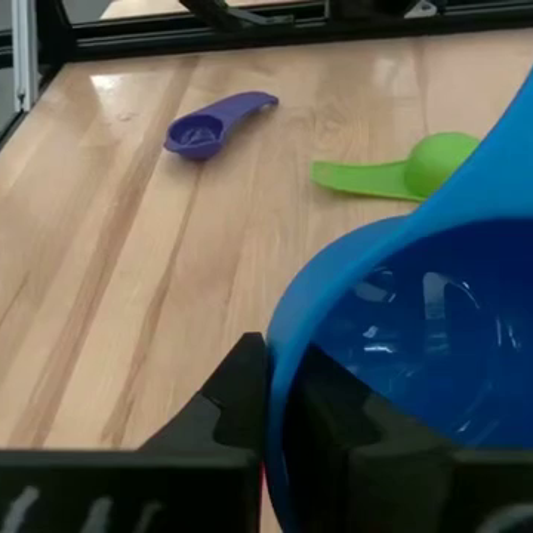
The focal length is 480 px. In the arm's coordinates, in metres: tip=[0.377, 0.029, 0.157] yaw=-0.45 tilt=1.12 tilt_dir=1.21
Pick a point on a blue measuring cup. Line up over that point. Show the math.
Blue measuring cup: at (496, 304)
Spot straight below the gripper: below the picture
Offset right in the picture ≈ 0.056 m
Offset up in the picture ≈ 0.009 m
Picture right, in the arm's axes = (cos(yaw), sin(yaw)) = (cos(-0.45), sin(-0.45)) = (0.900, -0.435)
Picture up, in the arm's axes = (-sin(yaw), cos(yaw)) = (0.435, 0.900)
Move = offset right × picture right + offset up × picture up = 0.056 × (0.900, -0.435) + 0.009 × (0.435, 0.900) = (0.054, -0.016) m
Target = tip + move = (0.377, 0.029) + (0.054, -0.016) = (0.431, 0.013) m
Distance to move = √(0.054² + (-0.016)²) = 0.056 m
Lined up already (within 0.02 m)? 0.056 ≥ 0.02, so no
